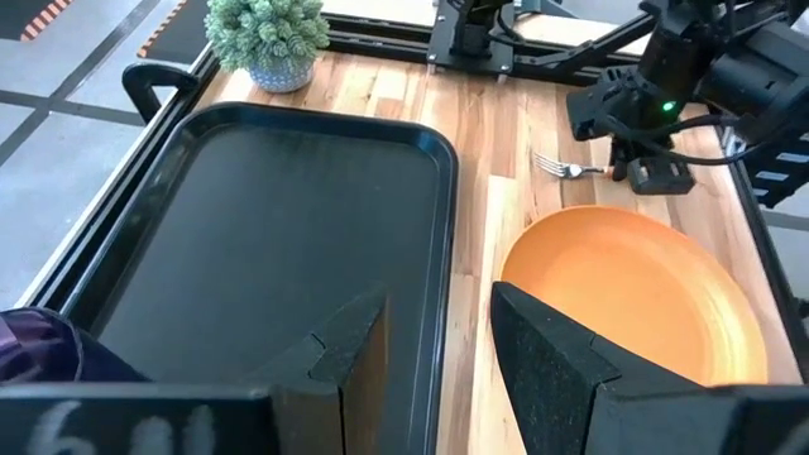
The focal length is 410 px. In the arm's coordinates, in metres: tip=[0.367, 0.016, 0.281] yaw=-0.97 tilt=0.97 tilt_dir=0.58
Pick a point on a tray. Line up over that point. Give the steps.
Tray: at (291, 210)
Spot straight below the gripper: (410, 453)
Offset right in the image ≈ -0.140 m
Offset up in the image ≈ 0.251 m
Image right, in the arm's axes = (cos(yaw), sin(yaw)) = (cos(-0.97), sin(-0.97)) = (0.565, -0.825)
Image up, in the arm's axes = (-sin(yaw), cos(yaw)) = (0.825, 0.565)
Move = offset right · image right + offset up · image up = -0.140 · (0.565, -0.825) + 0.251 · (0.825, 0.565) = (0.128, 0.257) m
New position = tip + move = (0.367, 0.016) + (0.128, 0.257) = (0.495, 0.273) m
Distance to move = √(0.128² + 0.257²) = 0.287 m
Lined up already (within 0.02 m)? 0.287 ≥ 0.02, so no
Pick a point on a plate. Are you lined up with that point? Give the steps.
Plate: at (597, 259)
Spot straight below the gripper: (410, 453)
Offset right in the image ≈ 0.212 m
Offset up in the image ≈ 0.195 m
Image right, in the arm's axes = (cos(yaw), sin(yaw)) = (cos(-0.97), sin(-0.97)) = (0.565, -0.825)
Image up, in the arm's axes = (-sin(yaw), cos(yaw)) = (0.825, 0.565)
Move = offset right · image right + offset up · image up = 0.212 · (0.565, -0.825) + 0.195 · (0.825, 0.565) = (0.281, -0.065) m
New position = tip + move = (0.367, 0.016) + (0.281, -0.065) = (0.648, -0.049) m
Distance to move = √(0.281² + (-0.065)²) = 0.288 m
Lined up (within 0.02 m)? 0.288 ≥ 0.02, so no
